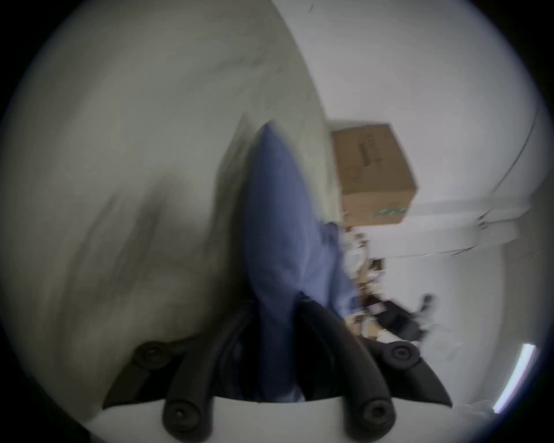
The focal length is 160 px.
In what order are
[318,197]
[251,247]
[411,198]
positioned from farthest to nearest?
[411,198] → [318,197] → [251,247]

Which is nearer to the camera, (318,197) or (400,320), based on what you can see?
(400,320)

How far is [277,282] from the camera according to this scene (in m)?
0.08

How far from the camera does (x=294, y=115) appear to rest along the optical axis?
220mm

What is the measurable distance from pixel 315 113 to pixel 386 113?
3.019ft

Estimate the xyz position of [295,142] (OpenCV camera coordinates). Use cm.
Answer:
(2.5, -11.1, 21.0)

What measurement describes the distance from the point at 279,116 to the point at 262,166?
11.8cm

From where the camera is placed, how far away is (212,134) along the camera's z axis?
7.7 centimetres

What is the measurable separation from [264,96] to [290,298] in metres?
0.18

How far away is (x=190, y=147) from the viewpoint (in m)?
0.06

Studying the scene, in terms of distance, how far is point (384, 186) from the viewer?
31.43 inches

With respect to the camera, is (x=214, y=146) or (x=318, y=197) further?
(x=318, y=197)

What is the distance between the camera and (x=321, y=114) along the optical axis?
1.966 feet

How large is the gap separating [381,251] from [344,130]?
2.57 m

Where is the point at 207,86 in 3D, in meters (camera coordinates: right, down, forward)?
(-0.041, -0.080, 0.069)

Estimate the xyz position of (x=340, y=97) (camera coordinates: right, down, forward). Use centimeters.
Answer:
(42.4, -83.2, 83.5)

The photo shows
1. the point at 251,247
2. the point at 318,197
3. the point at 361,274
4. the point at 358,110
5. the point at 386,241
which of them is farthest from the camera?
the point at 386,241

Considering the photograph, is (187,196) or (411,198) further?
(411,198)

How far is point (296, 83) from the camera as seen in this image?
0.26m

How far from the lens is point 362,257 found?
1.47 meters

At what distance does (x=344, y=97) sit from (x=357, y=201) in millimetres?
710

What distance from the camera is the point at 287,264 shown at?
8.5 centimetres

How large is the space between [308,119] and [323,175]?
5.38 inches
